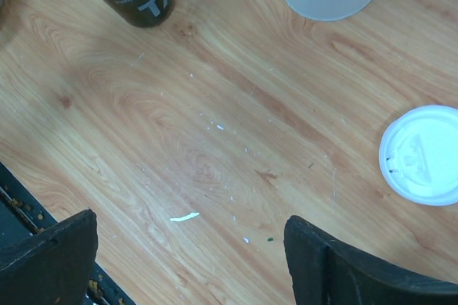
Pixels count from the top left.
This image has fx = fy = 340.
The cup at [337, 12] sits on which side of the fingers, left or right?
right
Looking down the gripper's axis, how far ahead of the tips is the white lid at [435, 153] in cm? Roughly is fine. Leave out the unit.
14
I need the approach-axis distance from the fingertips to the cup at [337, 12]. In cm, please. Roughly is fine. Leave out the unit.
27
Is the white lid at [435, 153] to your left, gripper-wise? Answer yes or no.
no
